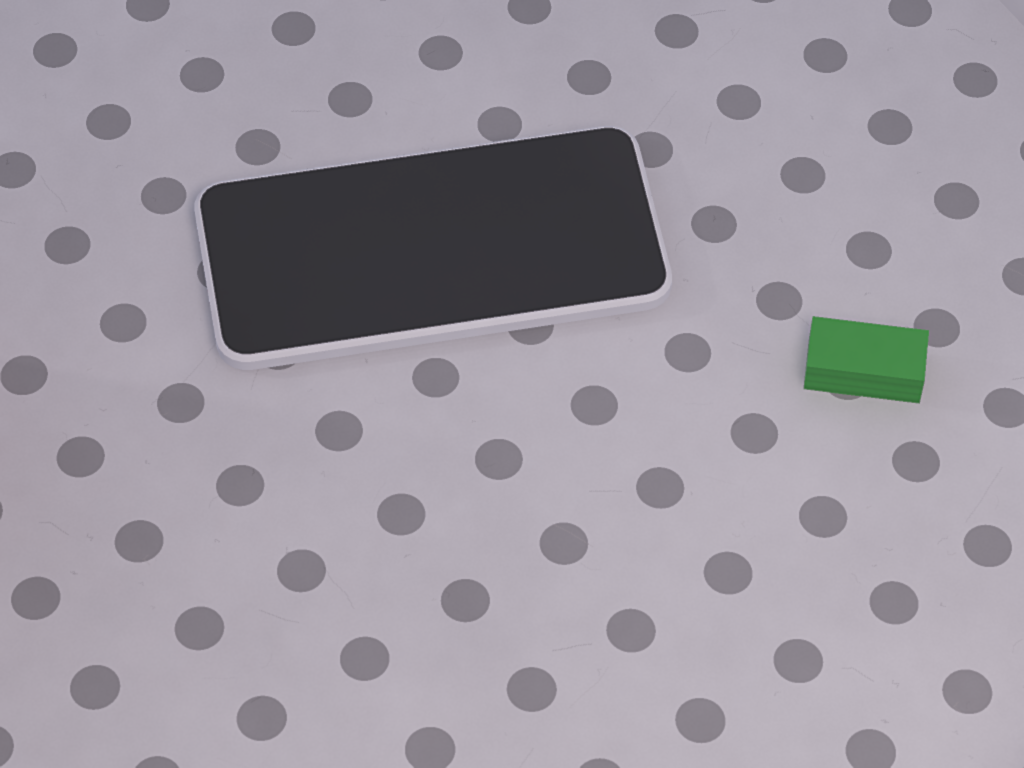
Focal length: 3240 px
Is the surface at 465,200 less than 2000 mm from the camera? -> yep
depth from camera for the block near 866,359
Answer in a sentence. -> I'd estimate 1079 mm.
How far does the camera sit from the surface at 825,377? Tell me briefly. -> Around 1081 mm.
